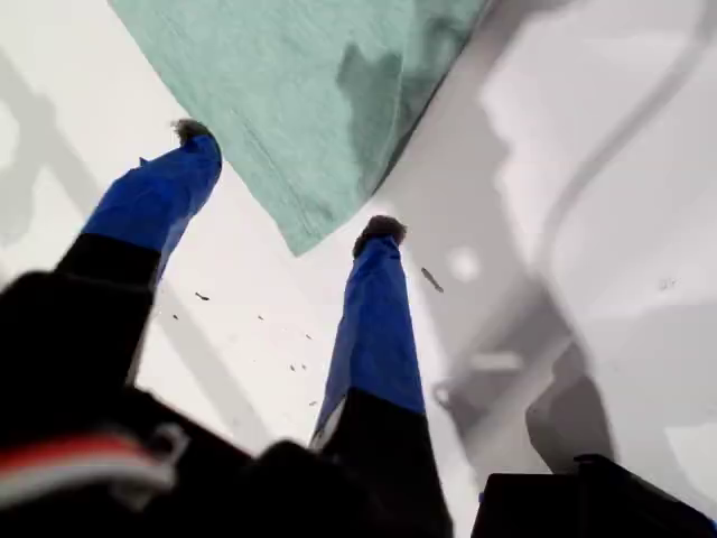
When you look at this picture and think about how far things are from the camera, which would you say is nearer, pixel (511, 370) or pixel (616, 234)? Reply in plain English. Pixel (616, 234) is the nearer one.
When you look at this picture and think about how far things are from the camera, which would you say is nearer, the tshirt at (304, 101) or pixel (667, 167)? Reply in plain English. Pixel (667, 167) is the nearer one.
When you look at this picture and think about how far things are from the camera, which would you say is nearer, pixel (678, 473) or pixel (633, 62)? Reply in plain English. Pixel (633, 62) is the nearer one.
